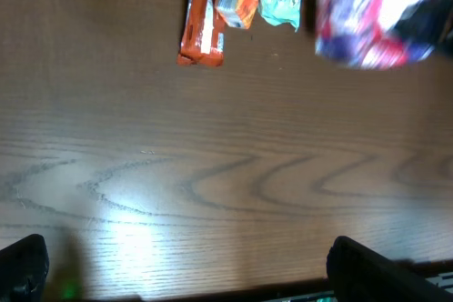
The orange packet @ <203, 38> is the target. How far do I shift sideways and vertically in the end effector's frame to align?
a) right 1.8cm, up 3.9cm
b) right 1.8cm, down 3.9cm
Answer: a) right 1.8cm, up 3.9cm
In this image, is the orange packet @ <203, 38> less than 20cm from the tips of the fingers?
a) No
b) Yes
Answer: a) No
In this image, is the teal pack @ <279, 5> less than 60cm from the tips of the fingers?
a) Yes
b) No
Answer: a) Yes
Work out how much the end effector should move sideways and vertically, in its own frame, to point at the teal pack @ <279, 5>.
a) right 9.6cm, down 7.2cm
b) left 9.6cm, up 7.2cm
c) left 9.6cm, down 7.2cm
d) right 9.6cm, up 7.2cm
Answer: d) right 9.6cm, up 7.2cm
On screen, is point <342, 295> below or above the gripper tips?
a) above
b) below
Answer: b) below
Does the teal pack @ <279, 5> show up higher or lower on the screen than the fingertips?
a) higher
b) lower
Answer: a) higher
